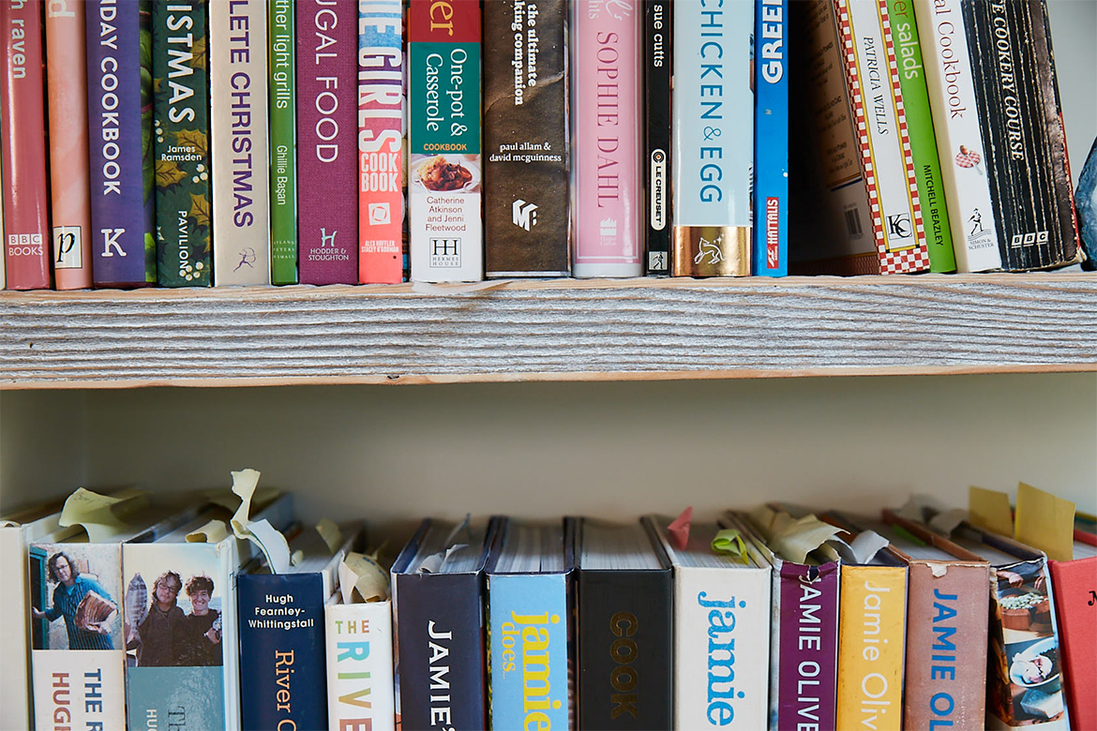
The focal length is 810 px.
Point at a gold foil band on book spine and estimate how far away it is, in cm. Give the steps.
Position in the image: (711, 251)
Edge pixels: (673, 252), (749, 250)
Size in the image = sqrt((749 - 673)^2 + (252 - 250)^2) = 76 px
Real size: about 3.6 cm
Distance = focal length * real size / size in the image = 810 * 3.6 / 76 = 38.4 cm
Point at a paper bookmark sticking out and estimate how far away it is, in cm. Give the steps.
Position in the image: (258, 528)
Edge pixels: (233, 472), (281, 573)
Size in the image = sqrt((281 - 233)^2 + (573 - 472)^2) = 112 px
Real size: about 5.8 cm
Distance = focal length * real size / size in the image = 810 * 5.8 / 112 = 41.9 cm
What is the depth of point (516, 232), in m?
0.383
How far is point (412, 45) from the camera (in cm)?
38.5
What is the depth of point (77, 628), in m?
0.412
